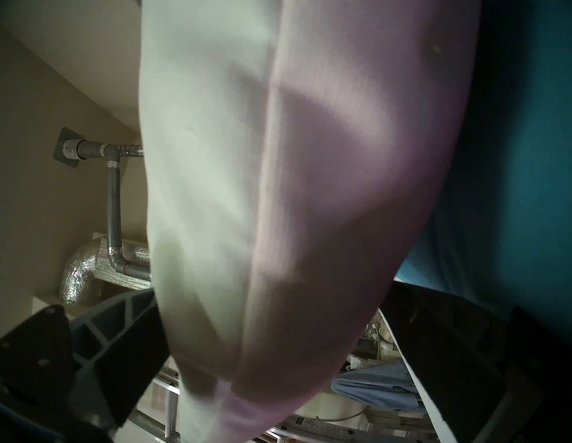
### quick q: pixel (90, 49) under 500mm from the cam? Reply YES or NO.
NO

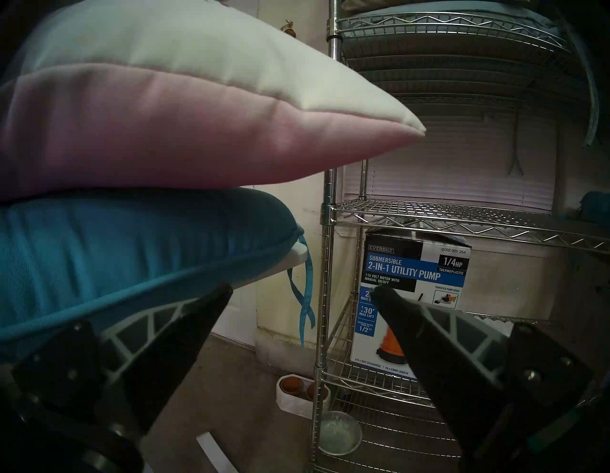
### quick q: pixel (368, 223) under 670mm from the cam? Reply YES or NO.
YES

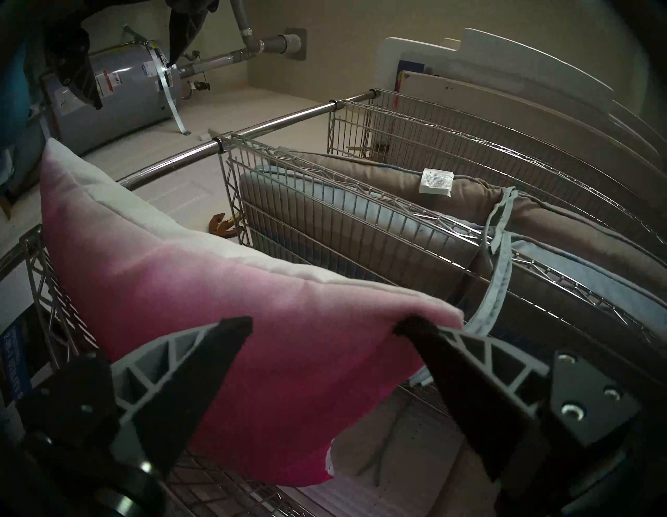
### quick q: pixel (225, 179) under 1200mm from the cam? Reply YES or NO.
YES

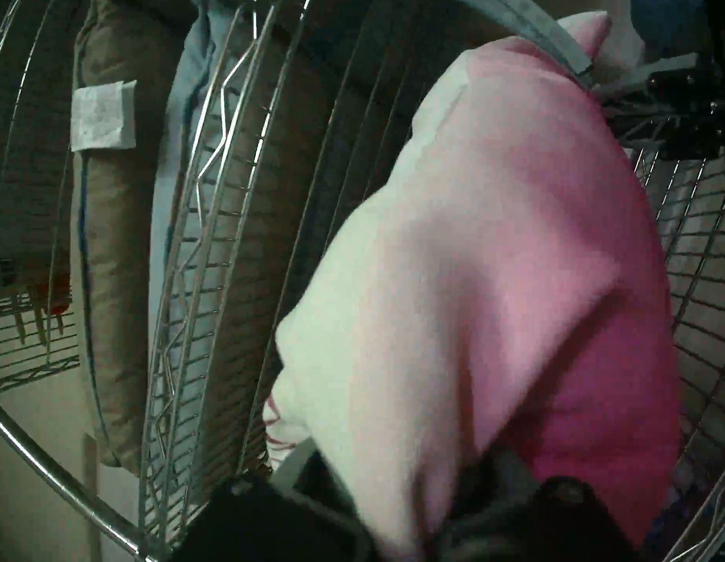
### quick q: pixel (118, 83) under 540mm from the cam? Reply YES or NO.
YES

